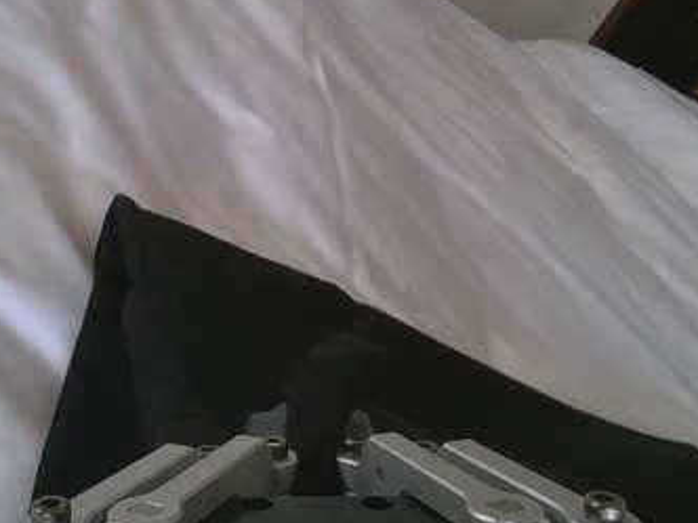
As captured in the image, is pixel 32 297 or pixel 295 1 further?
pixel 295 1

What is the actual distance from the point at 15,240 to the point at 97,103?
0.163 m

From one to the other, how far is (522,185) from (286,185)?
1.118ft

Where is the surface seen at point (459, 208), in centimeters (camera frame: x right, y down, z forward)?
(8.6, -4.2, 67.4)

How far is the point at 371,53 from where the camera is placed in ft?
3.019

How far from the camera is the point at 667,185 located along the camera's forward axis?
1152 mm

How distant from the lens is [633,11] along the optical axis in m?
3.681

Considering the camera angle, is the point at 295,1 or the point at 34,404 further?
the point at 295,1

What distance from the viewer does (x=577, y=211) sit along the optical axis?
2.764 ft

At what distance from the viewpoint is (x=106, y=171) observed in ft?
1.377

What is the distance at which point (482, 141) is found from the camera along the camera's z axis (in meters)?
0.855

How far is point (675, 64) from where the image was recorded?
3.802 meters

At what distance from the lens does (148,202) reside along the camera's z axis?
420 mm

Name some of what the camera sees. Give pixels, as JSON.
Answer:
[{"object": "black fabric", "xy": [209, 330]}]

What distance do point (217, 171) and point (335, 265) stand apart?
94 mm

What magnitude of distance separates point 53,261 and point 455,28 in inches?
43.92

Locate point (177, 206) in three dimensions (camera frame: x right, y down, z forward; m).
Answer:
(-0.093, -0.030, 0.443)
